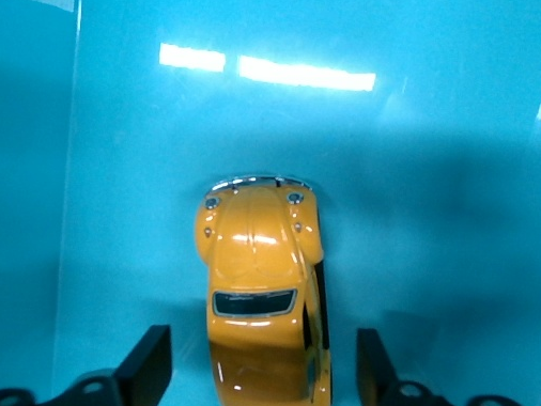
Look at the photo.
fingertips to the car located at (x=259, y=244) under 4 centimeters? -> no
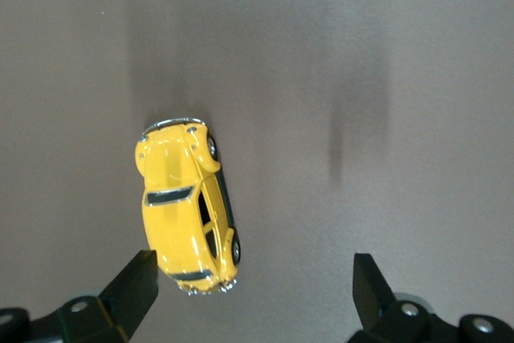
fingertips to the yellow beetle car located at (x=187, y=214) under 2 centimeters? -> no
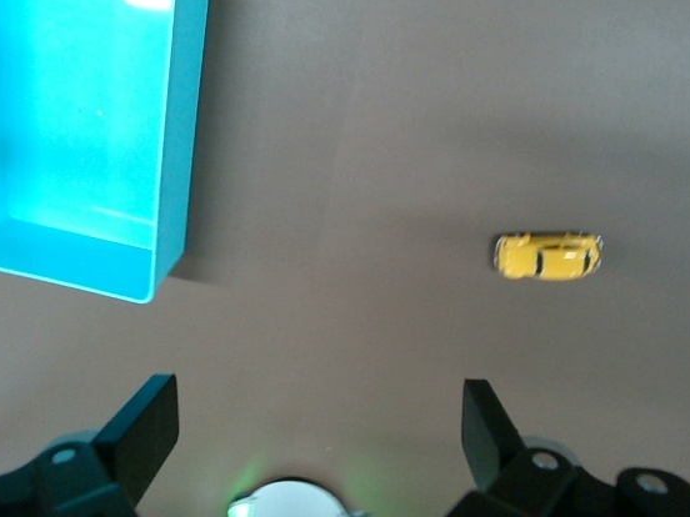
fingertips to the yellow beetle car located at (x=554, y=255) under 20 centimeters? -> no
